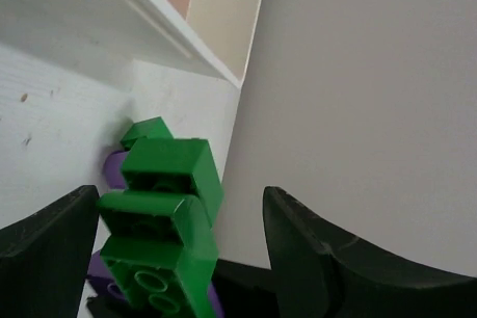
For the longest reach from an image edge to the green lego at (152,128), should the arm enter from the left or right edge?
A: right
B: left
A: right
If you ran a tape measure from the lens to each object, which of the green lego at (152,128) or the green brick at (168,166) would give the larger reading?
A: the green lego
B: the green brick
A: the green lego
